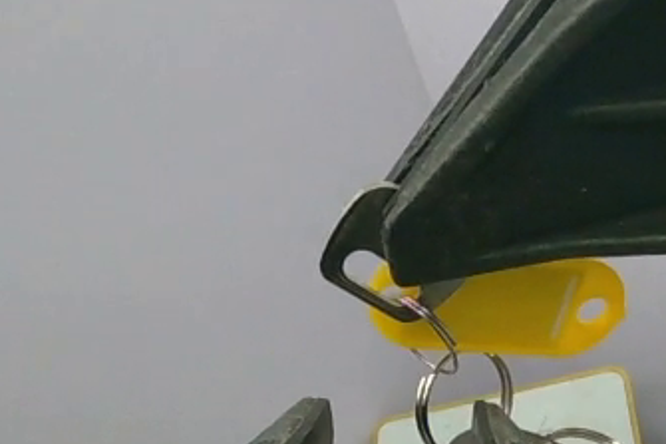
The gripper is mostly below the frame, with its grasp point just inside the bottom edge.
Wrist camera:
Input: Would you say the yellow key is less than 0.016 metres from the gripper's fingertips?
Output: no
